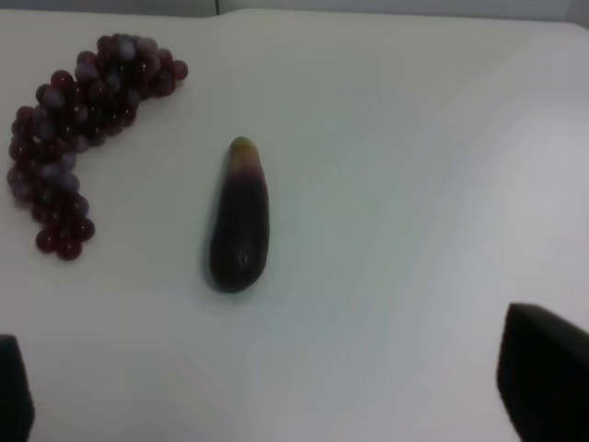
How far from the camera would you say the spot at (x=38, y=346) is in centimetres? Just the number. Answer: 39.6
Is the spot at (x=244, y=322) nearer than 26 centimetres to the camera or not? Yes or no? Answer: no
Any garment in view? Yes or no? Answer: no
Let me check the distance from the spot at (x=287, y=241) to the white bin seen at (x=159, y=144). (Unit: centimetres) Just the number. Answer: can't see any white bin
